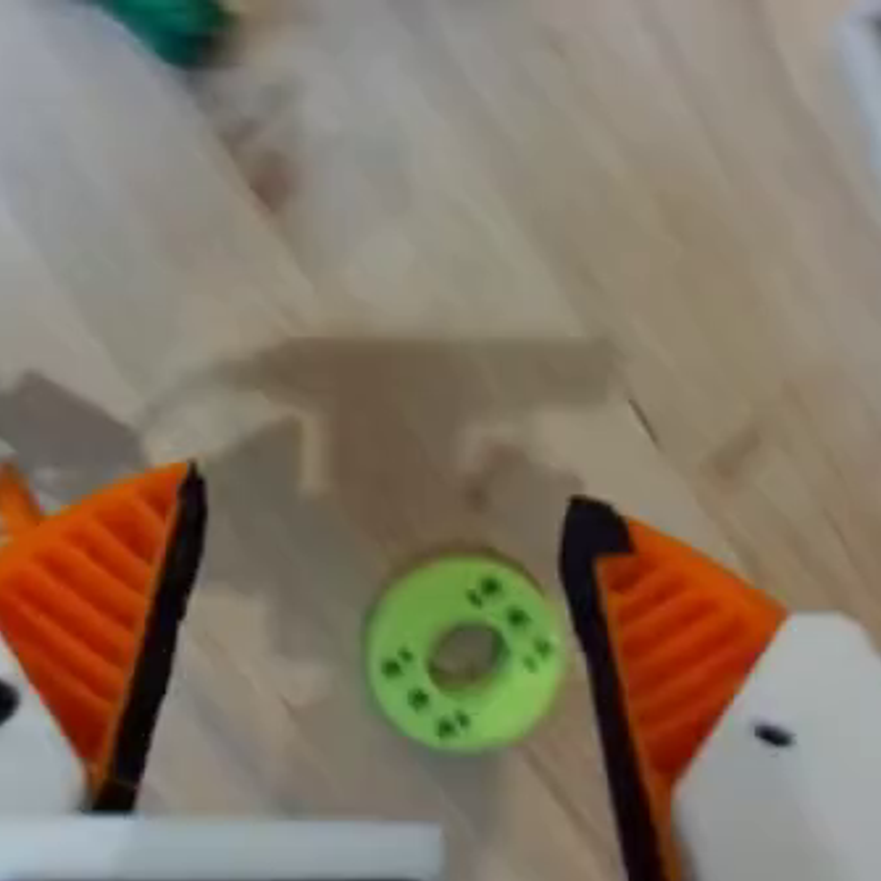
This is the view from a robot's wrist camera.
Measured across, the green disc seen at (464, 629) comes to 8.8 centimeters.
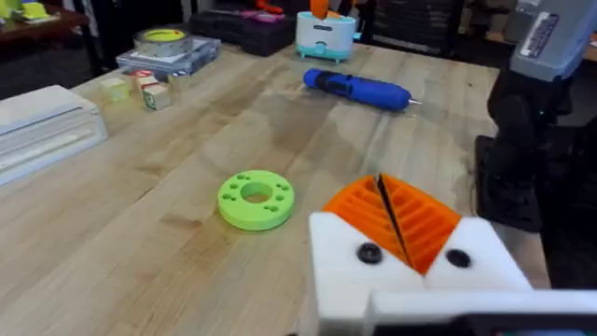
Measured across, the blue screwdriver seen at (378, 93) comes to 4.0 centimeters.
